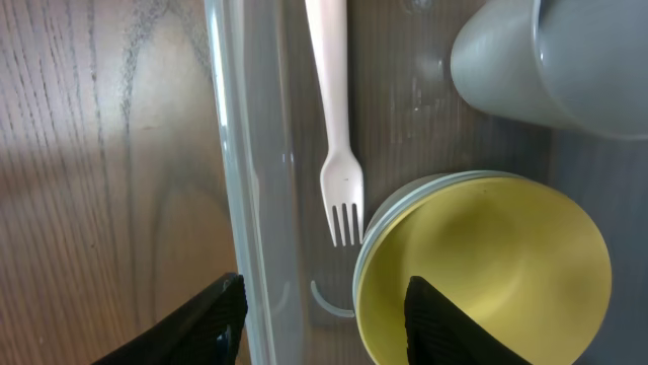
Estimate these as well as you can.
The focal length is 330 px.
Would you say the point at (240, 47) sits under 90 mm away from the camera?
no
What's the distance to the point at (451, 282) from the camera position?
~210 mm
In terms of distance from the camera, does the point at (562, 65) exceed the point at (68, 249)?
no
How far apart, point to point, are the point at (316, 160) and the point at (328, 66)?
~55 mm
From where this photo was taken, how far away is the point at (619, 106)?
~124 mm
What's the camera depth reading for the point at (328, 66)?
~179 mm
